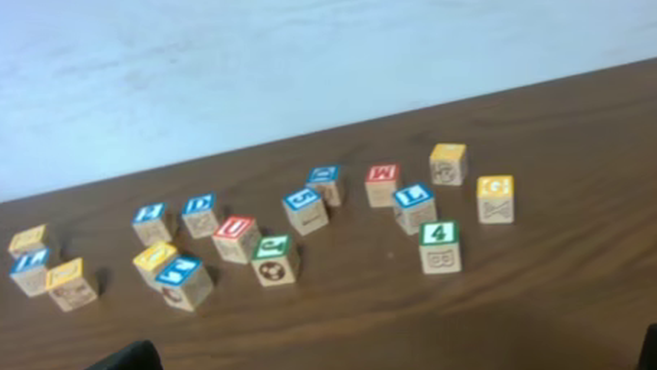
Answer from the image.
The block seen at (439, 236) less wide than 52 mm? -> yes
How wide do my fingers need to spread to hold the wooden cube seen at (275, 260)? Reply in plain English. -> 39 mm wide.
